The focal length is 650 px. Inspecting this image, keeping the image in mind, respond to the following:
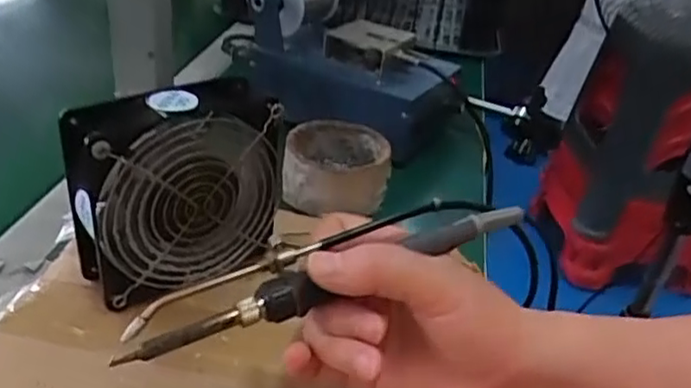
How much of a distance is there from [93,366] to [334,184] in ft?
0.73

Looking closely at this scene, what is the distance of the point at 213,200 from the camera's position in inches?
15.84

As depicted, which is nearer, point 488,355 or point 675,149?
point 488,355

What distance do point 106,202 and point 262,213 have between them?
0.10m

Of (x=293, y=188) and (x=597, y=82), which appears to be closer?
(x=293, y=188)

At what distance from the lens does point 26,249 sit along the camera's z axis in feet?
1.68

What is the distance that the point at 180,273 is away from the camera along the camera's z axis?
41.3cm

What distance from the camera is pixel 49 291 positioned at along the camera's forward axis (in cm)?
41.3

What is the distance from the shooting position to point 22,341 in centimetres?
37.4

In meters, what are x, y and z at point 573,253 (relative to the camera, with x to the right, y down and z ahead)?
(0.559, 0.145, 1.600)

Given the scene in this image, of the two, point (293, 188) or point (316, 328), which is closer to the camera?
point (316, 328)

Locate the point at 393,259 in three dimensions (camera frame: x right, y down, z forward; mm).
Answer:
(22, 30, 299)

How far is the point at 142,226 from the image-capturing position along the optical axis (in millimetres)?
382

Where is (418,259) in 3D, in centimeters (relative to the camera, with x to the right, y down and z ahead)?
(3.4, 3.0, 30.5)

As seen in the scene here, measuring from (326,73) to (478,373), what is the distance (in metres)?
0.41

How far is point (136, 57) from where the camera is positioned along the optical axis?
1.988 feet

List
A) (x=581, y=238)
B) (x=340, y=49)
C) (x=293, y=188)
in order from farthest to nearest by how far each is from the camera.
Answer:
(x=581, y=238), (x=340, y=49), (x=293, y=188)

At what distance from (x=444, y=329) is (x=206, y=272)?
18.2 centimetres

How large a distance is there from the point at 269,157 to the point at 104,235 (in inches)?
4.31

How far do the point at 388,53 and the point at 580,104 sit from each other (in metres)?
0.92

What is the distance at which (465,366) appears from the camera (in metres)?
0.32

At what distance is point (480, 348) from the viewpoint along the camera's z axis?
309mm

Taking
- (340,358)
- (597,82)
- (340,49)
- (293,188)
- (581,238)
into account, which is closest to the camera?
(340,358)
